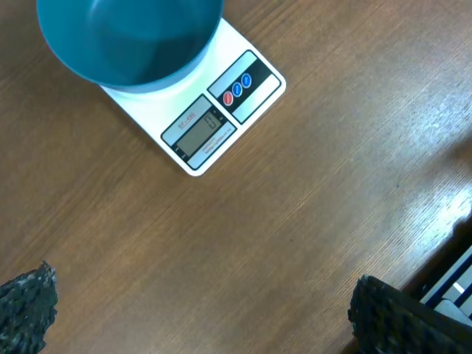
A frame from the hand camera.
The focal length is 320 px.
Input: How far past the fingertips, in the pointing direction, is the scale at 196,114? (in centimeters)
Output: 27.8 cm.
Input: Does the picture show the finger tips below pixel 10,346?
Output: No.
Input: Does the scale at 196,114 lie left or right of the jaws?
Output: Left.
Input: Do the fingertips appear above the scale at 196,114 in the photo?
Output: No.
